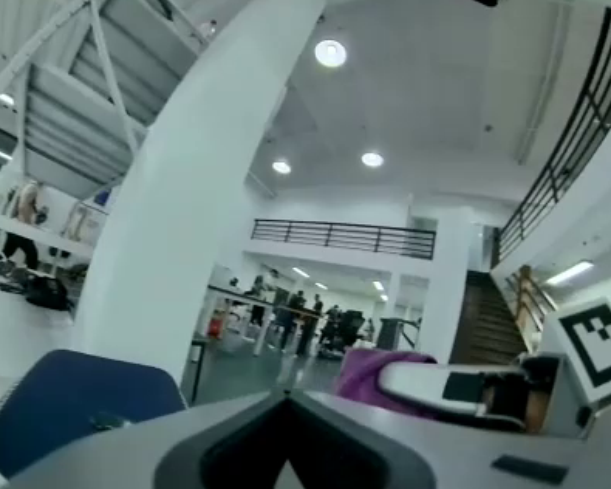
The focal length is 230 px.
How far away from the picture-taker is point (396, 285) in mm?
5365

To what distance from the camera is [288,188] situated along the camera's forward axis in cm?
754.8

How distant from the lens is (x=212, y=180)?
58.1 centimetres

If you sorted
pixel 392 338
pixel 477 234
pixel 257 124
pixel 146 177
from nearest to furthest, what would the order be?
pixel 146 177 → pixel 257 124 → pixel 392 338 → pixel 477 234

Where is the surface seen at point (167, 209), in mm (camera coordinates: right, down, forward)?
(-310, -86, 484)

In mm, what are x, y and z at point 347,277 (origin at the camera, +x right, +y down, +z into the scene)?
(1190, 929, 6561)

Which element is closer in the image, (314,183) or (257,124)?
(257,124)

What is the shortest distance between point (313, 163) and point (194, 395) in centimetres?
628.5

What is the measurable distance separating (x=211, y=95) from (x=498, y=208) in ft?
21.39

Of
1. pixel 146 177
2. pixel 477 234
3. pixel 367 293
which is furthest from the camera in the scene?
pixel 367 293

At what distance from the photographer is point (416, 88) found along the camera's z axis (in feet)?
12.84

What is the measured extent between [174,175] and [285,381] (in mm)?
2241

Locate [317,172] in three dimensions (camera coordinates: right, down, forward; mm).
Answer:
(366, -2090, 6757)

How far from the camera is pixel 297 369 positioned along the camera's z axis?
2.69 m

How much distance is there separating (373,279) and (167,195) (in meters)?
6.01

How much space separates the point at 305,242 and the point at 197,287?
5.97 m

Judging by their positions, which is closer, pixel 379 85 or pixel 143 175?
pixel 143 175

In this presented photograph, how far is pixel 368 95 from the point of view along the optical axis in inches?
171.00

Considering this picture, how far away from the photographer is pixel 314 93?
4591 millimetres

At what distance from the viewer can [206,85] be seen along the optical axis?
1.770 ft

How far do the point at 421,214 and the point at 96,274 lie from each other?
6.31m

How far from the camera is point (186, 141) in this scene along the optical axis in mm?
512

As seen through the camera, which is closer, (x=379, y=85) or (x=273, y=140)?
(x=379, y=85)
